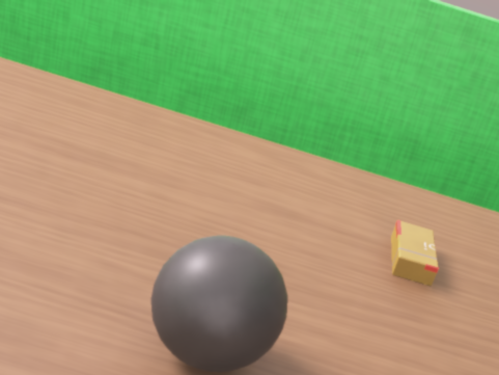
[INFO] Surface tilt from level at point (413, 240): 0°
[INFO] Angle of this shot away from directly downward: 66°
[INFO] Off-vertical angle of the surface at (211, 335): 7°
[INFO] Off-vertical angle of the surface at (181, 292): 27°
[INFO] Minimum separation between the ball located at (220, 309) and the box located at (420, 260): 144 mm
